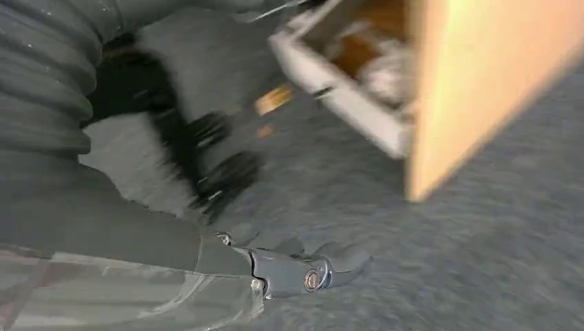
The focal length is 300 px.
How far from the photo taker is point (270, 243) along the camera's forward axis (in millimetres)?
867

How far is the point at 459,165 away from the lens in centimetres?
78.1

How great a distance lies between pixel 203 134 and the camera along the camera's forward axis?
103.8 centimetres

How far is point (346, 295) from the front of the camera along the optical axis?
0.759 m

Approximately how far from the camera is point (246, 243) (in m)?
0.891
